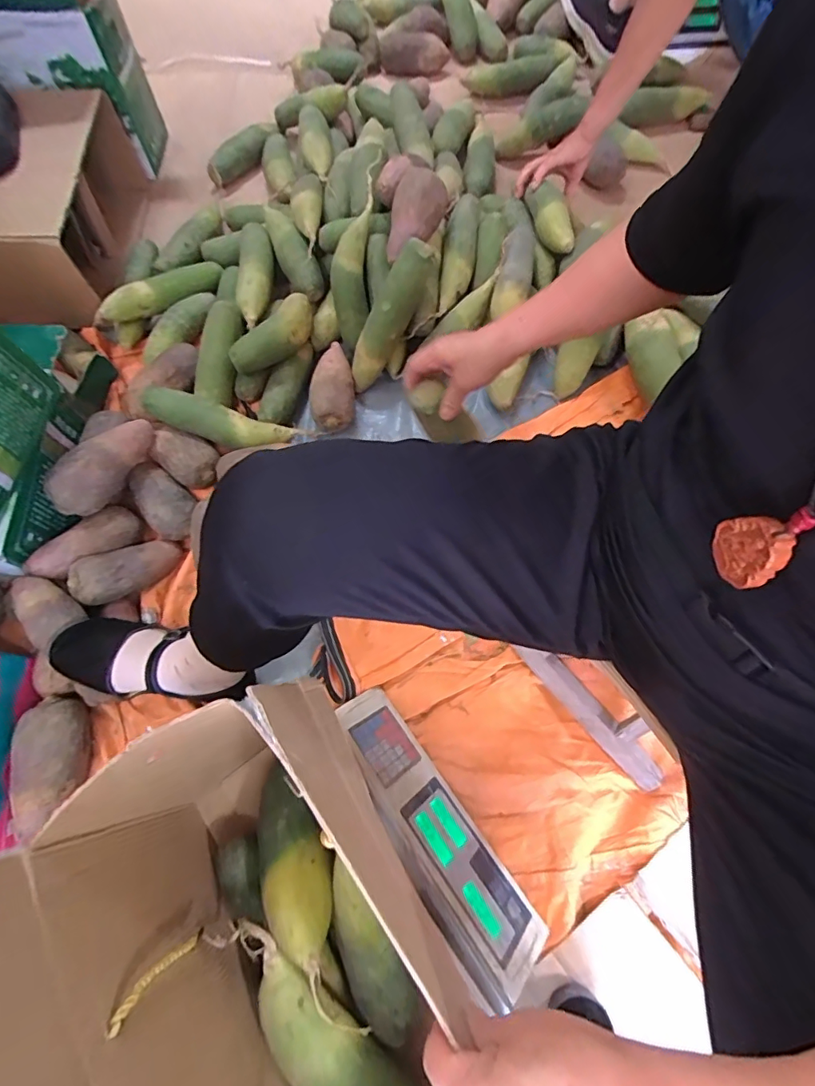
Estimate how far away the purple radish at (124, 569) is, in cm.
67.5
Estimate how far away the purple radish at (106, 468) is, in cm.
67.4
